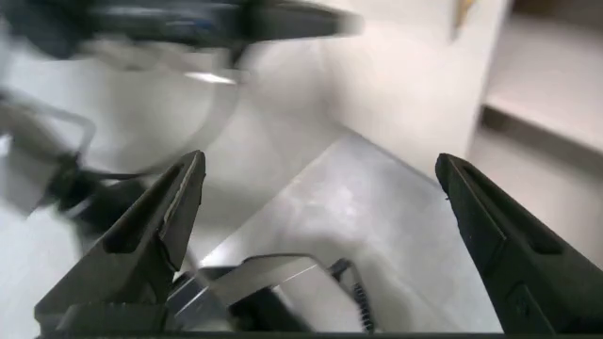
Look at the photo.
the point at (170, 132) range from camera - 26.9 inches
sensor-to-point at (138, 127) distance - 25.0 inches
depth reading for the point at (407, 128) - 26.0 inches
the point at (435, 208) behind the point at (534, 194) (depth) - 8.0 inches
